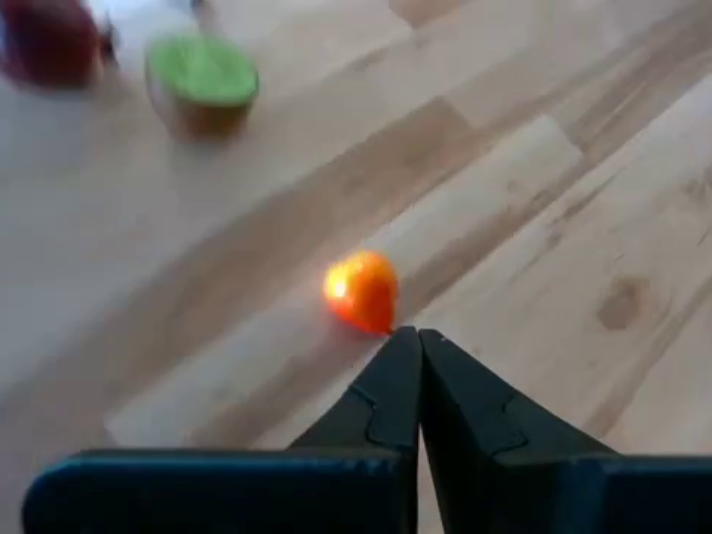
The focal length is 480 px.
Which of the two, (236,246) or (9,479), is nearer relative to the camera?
(9,479)

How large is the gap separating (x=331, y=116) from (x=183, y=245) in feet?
0.336

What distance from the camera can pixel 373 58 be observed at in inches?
10.78

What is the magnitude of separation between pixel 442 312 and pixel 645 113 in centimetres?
20.3

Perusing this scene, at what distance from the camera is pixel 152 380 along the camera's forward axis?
193 millimetres

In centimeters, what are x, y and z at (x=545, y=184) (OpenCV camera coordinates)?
(10.6, -4.6, 26.6)

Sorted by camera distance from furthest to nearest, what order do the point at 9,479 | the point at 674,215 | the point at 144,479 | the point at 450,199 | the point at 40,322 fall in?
the point at 674,215, the point at 450,199, the point at 40,322, the point at 9,479, the point at 144,479

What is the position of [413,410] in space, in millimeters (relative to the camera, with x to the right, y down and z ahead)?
(8, 20, 67)

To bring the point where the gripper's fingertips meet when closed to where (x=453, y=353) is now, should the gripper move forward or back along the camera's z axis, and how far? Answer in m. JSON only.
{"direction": "back", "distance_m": 0.021}

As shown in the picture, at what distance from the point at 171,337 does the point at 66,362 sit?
4.0 cm

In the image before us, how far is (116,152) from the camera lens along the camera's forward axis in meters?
0.224

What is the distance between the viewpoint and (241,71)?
217 mm

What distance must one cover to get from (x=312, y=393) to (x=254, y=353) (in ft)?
0.097

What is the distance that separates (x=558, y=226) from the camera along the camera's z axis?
0.258 meters

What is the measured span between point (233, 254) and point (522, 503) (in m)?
0.186

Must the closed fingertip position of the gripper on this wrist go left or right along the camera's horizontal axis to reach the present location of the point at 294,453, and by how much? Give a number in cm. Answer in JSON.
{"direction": "left", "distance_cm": 1.7}

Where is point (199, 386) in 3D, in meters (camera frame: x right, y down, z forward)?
(-0.063, 0.048, 0.195)

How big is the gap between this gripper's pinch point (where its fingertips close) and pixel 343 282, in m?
0.100

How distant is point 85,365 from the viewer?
19.0cm

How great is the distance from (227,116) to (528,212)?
0.161 meters

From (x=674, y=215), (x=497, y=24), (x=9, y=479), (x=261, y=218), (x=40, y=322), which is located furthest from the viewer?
(x=497, y=24)

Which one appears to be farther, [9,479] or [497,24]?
[497,24]

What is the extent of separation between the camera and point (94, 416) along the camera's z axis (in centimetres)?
18.4

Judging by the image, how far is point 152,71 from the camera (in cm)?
20.2

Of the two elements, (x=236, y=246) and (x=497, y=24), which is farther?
(x=497, y=24)

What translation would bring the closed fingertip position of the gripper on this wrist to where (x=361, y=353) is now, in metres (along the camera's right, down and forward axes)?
(-0.010, 0.018, 0.103)

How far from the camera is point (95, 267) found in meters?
0.204
